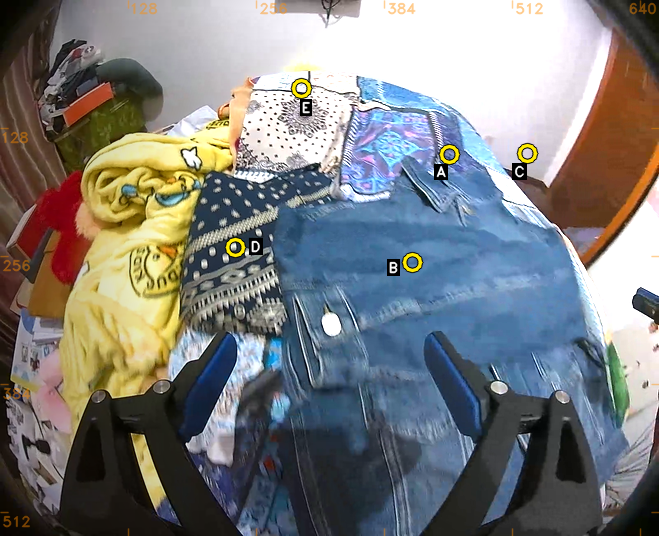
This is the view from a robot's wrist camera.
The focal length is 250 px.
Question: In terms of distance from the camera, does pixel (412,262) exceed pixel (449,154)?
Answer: no

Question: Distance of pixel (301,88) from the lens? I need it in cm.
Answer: approx. 45.3 centimeters

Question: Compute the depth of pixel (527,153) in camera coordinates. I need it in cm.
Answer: approx. 138.3 centimeters

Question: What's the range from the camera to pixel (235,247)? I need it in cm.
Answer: approx. 28.4 centimeters

